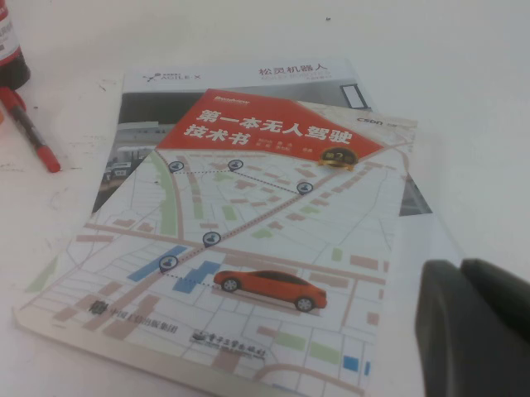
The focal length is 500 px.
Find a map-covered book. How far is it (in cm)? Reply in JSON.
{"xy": [227, 275], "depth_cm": 27.9}
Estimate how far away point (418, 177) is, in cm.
35.3
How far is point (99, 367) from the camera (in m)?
0.244
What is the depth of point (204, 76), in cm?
47.7
